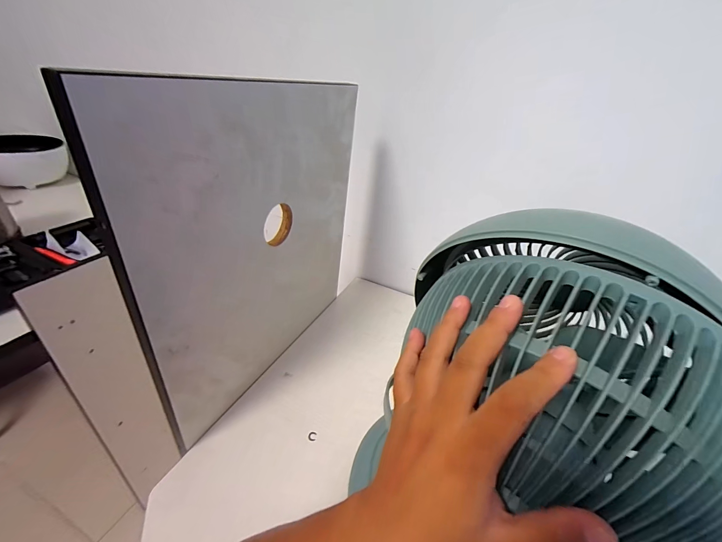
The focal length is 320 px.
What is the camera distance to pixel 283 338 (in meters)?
0.560

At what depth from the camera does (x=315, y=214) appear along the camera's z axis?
0.505 meters

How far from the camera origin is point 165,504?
366mm

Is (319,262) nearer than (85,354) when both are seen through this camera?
Yes

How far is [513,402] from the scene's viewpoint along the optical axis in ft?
0.495

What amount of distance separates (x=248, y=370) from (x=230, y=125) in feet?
1.147

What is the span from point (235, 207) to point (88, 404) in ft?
2.359

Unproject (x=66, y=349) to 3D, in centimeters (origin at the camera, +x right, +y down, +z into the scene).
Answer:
(-57.9, 15.4, 62.3)

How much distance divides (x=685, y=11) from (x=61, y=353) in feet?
4.815

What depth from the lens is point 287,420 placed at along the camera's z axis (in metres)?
0.458

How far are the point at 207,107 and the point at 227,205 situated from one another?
9.4cm

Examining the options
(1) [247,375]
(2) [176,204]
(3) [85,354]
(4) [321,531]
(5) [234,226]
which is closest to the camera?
(4) [321,531]

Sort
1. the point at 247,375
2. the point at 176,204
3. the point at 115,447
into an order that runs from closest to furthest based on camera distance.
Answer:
1. the point at 176,204
2. the point at 247,375
3. the point at 115,447

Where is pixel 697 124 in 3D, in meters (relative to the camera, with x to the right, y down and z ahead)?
(0.811, -0.352, 0.758)

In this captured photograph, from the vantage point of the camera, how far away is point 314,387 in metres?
0.523

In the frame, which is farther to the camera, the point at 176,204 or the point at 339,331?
the point at 339,331

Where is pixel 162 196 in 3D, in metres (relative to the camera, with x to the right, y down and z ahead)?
(-0.170, -0.064, 0.271)

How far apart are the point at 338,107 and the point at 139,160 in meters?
0.305

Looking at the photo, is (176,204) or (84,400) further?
(84,400)

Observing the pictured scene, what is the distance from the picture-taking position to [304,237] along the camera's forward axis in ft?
1.640

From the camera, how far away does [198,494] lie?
0.378 m

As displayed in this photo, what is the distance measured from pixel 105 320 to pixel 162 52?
53.5 centimetres

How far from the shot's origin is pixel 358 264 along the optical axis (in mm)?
780
